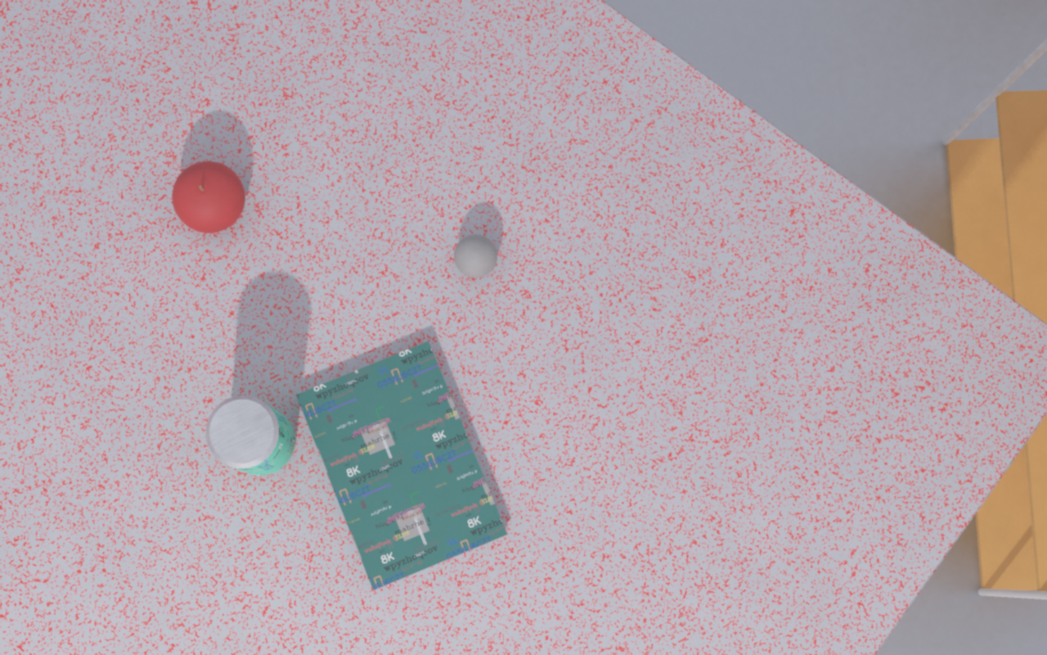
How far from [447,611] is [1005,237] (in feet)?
4.507

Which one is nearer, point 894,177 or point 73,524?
point 73,524

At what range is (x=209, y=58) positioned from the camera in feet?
5.342

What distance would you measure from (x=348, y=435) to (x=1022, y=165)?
120.2 cm

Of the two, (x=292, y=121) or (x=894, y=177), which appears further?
(x=894, y=177)

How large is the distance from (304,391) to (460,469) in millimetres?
169

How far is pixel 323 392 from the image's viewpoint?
1.563 m

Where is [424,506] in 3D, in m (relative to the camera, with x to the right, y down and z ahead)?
(-0.095, 0.172, 1.548)

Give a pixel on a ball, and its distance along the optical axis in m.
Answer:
(475, 255), 1.558 m

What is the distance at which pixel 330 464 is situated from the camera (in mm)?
1553

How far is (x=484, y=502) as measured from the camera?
154.9cm

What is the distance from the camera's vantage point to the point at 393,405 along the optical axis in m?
1.562

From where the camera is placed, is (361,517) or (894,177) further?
(894,177)

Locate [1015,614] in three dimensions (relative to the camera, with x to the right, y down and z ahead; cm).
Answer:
(75.8, 44.1, 248.3)

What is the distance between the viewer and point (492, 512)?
5.078 ft

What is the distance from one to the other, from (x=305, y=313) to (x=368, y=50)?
10.83 inches

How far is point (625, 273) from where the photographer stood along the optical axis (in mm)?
1600

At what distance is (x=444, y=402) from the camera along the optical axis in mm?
1563
